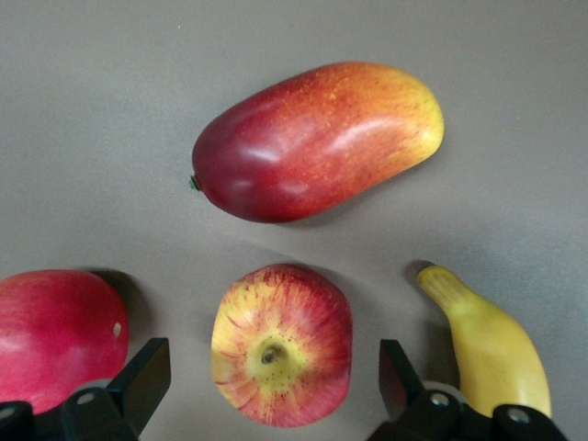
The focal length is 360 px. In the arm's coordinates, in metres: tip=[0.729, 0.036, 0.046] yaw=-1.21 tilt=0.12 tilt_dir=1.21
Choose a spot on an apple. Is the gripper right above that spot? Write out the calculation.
Apple: pixel (280, 344)
Where the gripper would land: (274, 359)
Error right in the image ≈ 0.006 m
Error up in the image ≈ 0.012 m
Image right, in the arm's axes = (cos(yaw), sin(yaw)) = (cos(-1.21), sin(-1.21)) = (0.353, -0.936)
Image up, in the arm's axes = (-sin(yaw), cos(yaw)) = (0.936, 0.353)
Move = error right × image right + error up × image up = 0.006 × (0.353, -0.936) + 0.012 × (0.936, 0.353) = (0.013, -0.001) m
New position = tip + move = (0.729, 0.036) + (0.013, -0.001) = (0.742, 0.035) m
Length of the move = √(0.013² + (-0.001)²) = 0.013 m
Lined up (within 0.02 m)? 0.013 < 0.02, so yes
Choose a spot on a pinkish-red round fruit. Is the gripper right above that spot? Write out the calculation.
Pinkish-red round fruit: pixel (55, 334)
Where the gripper would land: (274, 359)
Error right in the image ≈ -0.101 m
Error up in the image ≈ 0.012 m
Image right, in the arm's axes = (cos(yaw), sin(yaw)) = (cos(-1.21), sin(-1.21)) = (0.353, -0.936)
Image up, in the arm's axes = (-sin(yaw), cos(yaw)) = (0.936, 0.353)
Move = error right × image right + error up × image up = -0.101 × (0.353, -0.936) + 0.012 × (0.936, 0.353) = (-0.024, 0.099) m
New position = tip + move = (0.729, 0.036) + (-0.024, 0.099) = (0.705, 0.135) m
Length of the move = √((-0.024)² + 0.099²) = 0.102 m
Lined up (within 0.02 m)? 0.102 ≥ 0.02, so no
